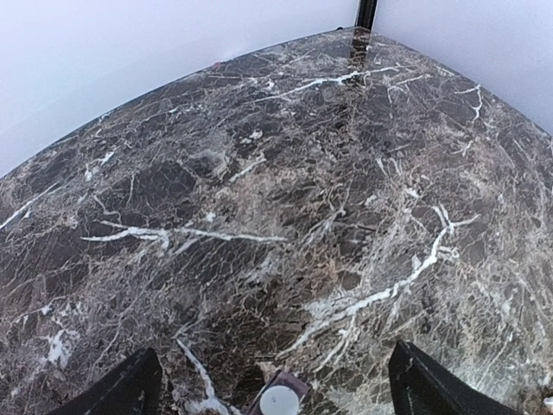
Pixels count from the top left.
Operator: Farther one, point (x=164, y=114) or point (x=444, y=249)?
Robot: point (x=164, y=114)
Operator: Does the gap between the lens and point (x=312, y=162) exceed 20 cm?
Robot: yes
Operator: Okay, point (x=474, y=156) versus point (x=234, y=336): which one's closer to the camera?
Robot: point (x=234, y=336)
